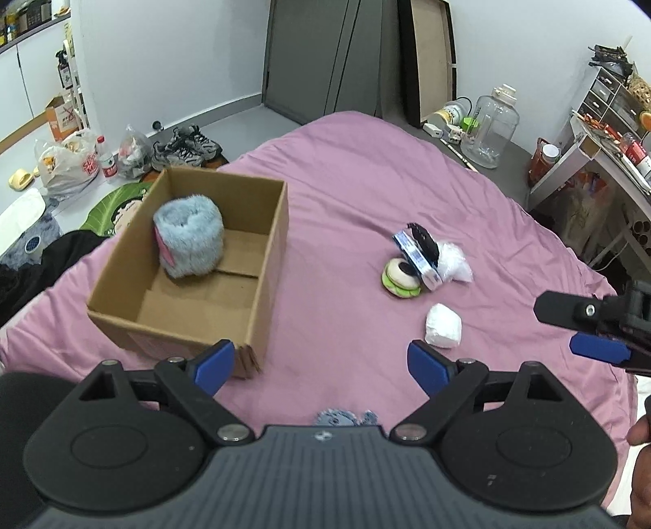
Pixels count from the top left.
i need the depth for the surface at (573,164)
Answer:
about 44.1 centimeters
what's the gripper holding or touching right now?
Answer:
The gripper isn't holding anything; its jaws are open and empty.
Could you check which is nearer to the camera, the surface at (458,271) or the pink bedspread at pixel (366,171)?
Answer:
the surface at (458,271)
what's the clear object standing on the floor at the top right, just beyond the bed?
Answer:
a large clear jar or bottle
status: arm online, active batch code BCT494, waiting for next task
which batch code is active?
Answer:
BCT494
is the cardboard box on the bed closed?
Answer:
No, its top is open.
